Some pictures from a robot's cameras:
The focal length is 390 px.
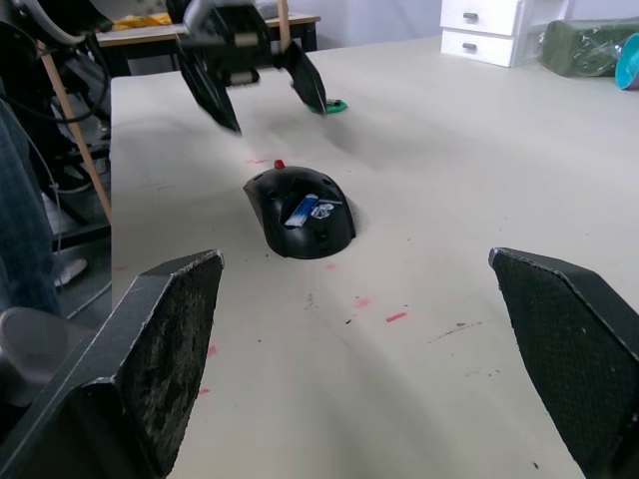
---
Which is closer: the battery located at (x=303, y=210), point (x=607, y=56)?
The battery located at (x=303, y=210)

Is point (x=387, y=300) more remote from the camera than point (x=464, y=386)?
Yes

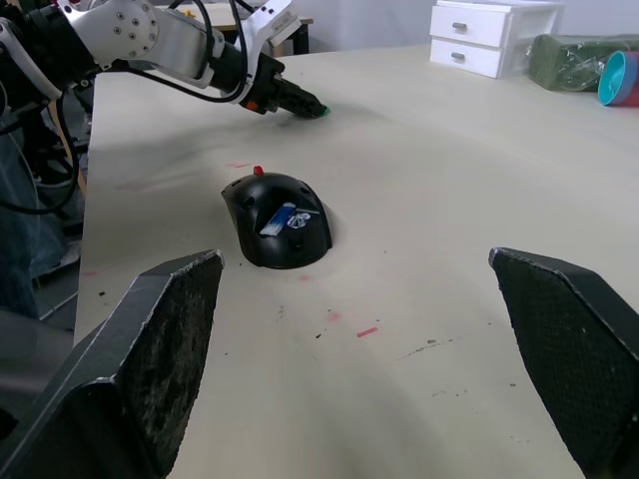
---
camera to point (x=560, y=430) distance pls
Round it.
About 3 in

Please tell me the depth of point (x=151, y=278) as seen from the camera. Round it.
About 3 in

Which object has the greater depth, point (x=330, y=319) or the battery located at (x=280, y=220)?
The battery located at (x=280, y=220)

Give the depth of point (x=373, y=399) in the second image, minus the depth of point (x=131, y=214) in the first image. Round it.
-5 in

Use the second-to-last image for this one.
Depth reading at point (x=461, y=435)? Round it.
About 6 in

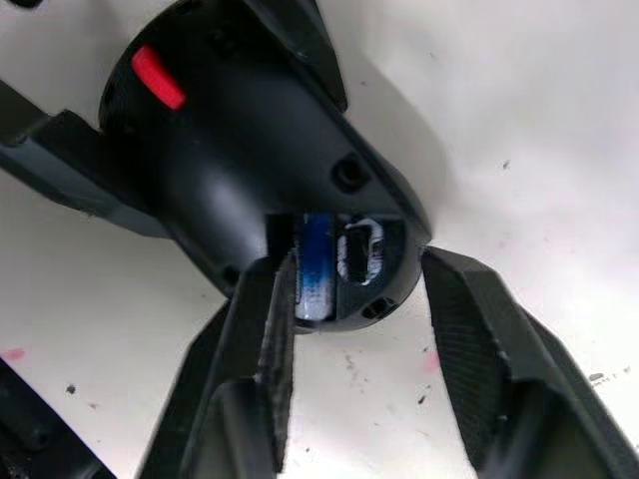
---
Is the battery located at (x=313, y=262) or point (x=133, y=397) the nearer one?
The battery located at (x=313, y=262)

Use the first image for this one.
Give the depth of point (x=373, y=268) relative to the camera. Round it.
About 9 in

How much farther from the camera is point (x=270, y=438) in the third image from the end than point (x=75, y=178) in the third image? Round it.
2 in

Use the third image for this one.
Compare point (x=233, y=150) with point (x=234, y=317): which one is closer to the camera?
Point (x=234, y=317)

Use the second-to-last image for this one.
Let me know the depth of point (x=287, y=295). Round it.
About 9 in

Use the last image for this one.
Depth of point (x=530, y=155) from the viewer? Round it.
About 5 in

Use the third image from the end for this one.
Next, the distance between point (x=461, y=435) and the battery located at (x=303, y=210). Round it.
About 6 in

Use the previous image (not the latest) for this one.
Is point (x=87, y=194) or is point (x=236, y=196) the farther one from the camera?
Point (x=87, y=194)

